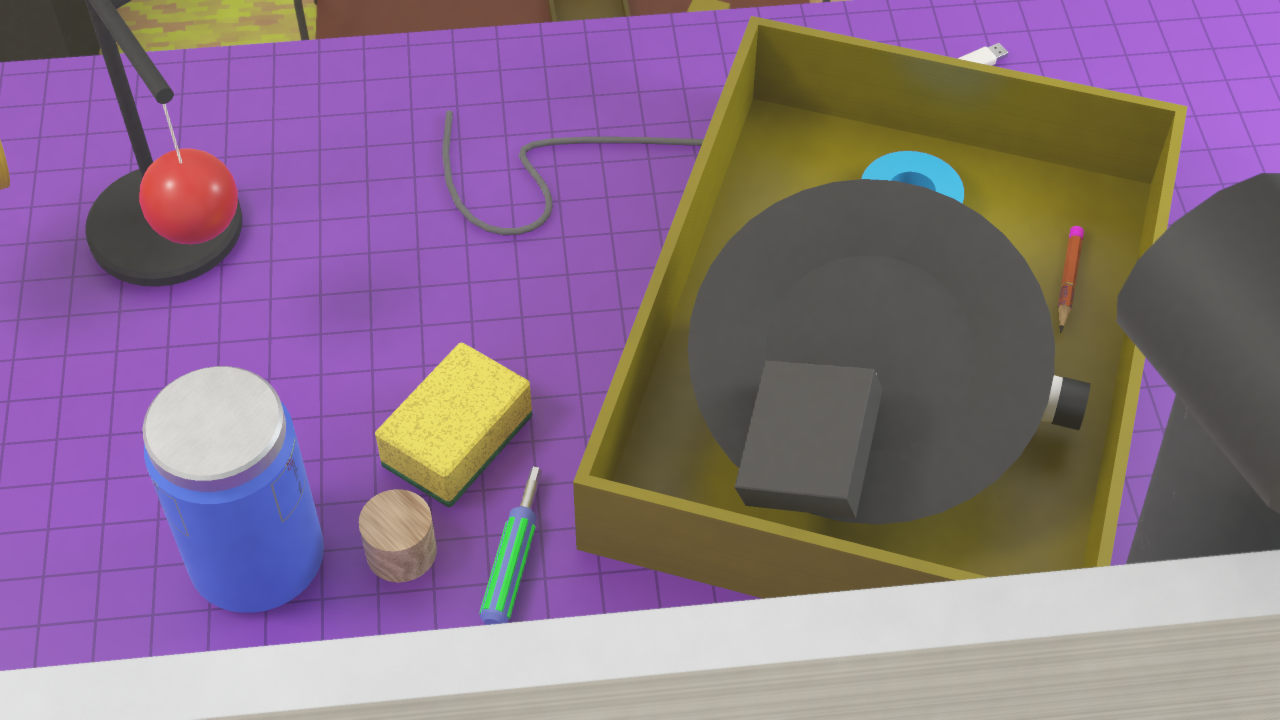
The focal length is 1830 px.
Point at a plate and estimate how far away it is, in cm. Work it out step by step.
Location: (888, 315)
Edges: (720, 252), (1025, 447)
Span in the image = √((1025 - 720)² + (447 - 252)²) = 362 px
True span ≈ 21.6 cm
Depth = focal length × true span / span in the image = 1830 × 21.6 / 362 = 109.2 cm
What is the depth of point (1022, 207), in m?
1.257
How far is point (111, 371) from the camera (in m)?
1.176
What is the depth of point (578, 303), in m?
1.210
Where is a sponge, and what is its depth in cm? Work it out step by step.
Location: (454, 424)
Edges: (404, 479), (504, 367)
Span in the image = √((504 - 404)² + (479 - 367)²) = 150 px
True span ≈ 9.2 cm
Depth = focal length × true span / span in the image = 1830 × 9.2 / 150 = 112.2 cm
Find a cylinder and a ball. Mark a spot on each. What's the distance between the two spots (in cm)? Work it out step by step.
Cylinder: pixel (398, 535), depth ≈ 106.2 cm
Ball: pixel (188, 196), depth ≈ 105.8 cm
Gap in the image plane ≈ 23.1 cm
Depth gap = 106.2 - 105.8 = 0.4 cm
Distance = √(gap in the image plane² + depth gap²) = √(23.1² + 0.4²) = 23.1 cm
